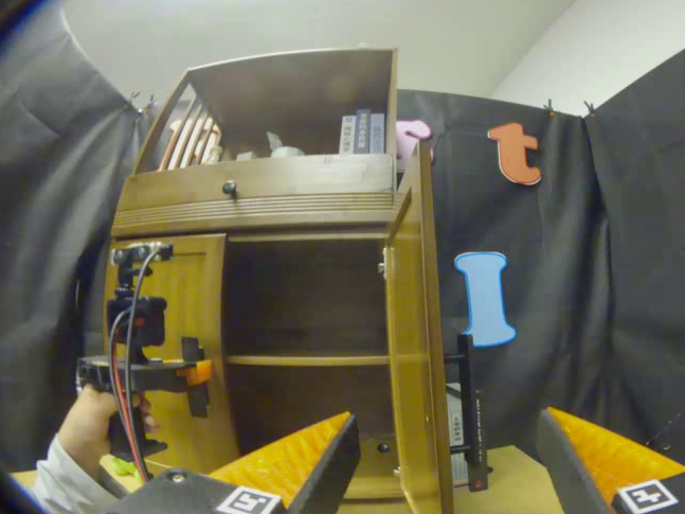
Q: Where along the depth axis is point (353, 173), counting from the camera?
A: 52.3 centimeters
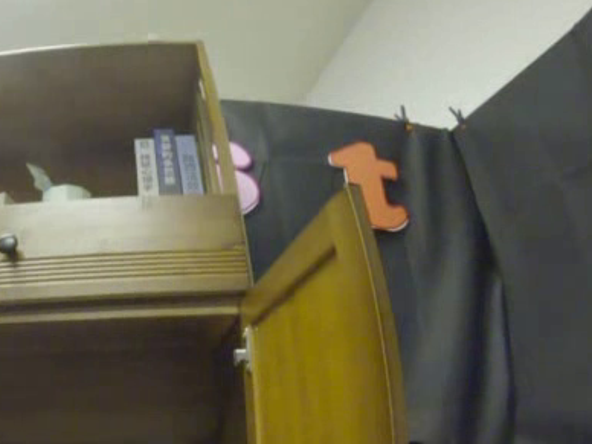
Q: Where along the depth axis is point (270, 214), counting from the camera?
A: 110.2 centimeters
